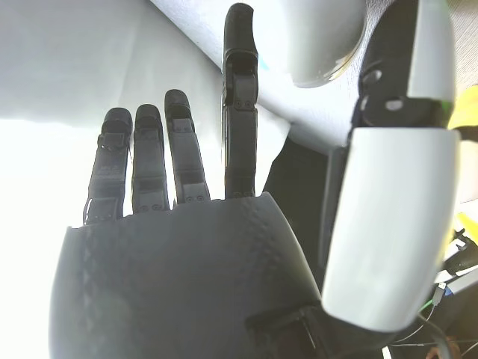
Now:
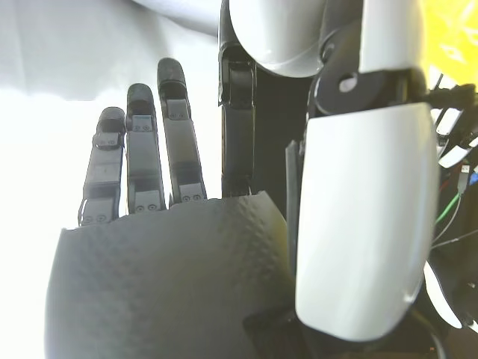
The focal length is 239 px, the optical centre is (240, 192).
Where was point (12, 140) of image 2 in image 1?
[62, 178]
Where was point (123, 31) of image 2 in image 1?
[201, 103]
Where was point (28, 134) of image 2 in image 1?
[79, 175]
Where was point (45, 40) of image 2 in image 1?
[134, 99]
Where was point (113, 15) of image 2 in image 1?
[199, 89]
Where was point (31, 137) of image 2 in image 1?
[80, 179]
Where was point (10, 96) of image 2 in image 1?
[79, 140]
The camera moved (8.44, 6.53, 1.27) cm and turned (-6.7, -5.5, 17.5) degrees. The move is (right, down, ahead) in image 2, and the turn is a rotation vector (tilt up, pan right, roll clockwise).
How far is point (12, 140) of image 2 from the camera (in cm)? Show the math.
Match in image 1: (62, 178)
Lens distortion: too large to triangulate
Depth by eye ≈ 23.9 cm
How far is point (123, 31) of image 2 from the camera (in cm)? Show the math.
Match in image 1: (201, 103)
Lens distortion: too large to triangulate
Depth by eye ≈ 27.8 cm
